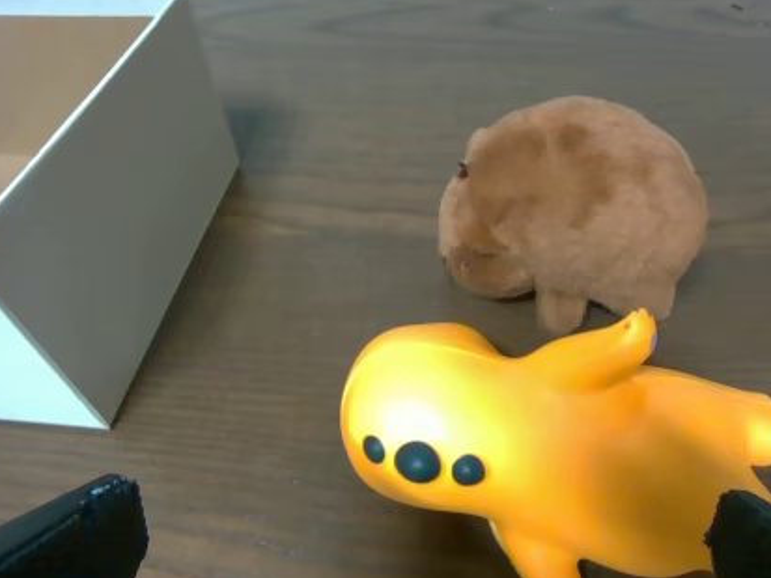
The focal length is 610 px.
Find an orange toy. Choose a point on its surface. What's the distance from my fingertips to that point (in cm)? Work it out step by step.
Where the fingertips would meet: at (420, 533), depth: about 9.5 cm
Orange toy: at (574, 444), depth: about 17.2 cm
Ahead = object depth - fingertip depth = 17.2 - 9.5 = 7.7 cm
Right of the fingertips: about 4.3 cm
Down from the fingertips: about 0.3 cm
Total distance = sqrt(ahead^2 + right^2 + down^2) = sqrt(7.7^2 + 4.3^2 + 0.3^2) = 8.8 cm
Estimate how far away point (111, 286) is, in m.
0.245
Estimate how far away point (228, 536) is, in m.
0.219
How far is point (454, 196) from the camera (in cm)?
26.0
